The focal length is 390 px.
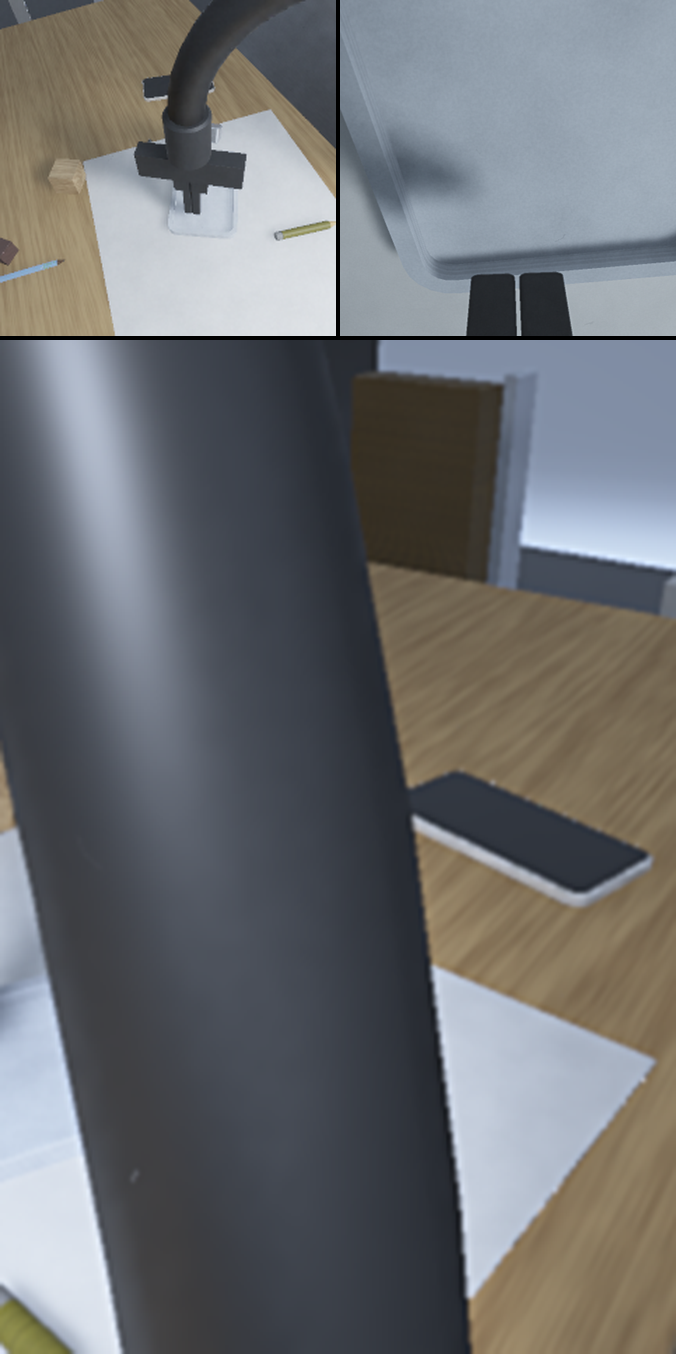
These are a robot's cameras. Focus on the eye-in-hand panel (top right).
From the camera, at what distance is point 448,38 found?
0.316ft

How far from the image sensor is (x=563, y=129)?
11.0 cm

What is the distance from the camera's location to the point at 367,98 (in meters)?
0.099

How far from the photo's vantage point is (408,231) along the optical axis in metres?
0.121

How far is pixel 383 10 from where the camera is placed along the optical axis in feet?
0.304

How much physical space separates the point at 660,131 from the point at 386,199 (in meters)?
0.082

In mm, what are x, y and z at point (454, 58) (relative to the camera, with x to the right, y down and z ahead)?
(-14, -28, 99)

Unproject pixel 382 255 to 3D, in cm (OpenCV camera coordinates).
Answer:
(-4.6, 3.2, 14.2)

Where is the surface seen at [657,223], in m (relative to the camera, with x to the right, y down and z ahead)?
(0.050, 0.019, 0.129)

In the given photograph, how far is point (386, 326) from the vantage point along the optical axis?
6.51 inches

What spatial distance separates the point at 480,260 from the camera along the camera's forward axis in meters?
0.139

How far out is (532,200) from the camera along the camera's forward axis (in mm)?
124

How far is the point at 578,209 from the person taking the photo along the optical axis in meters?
0.126
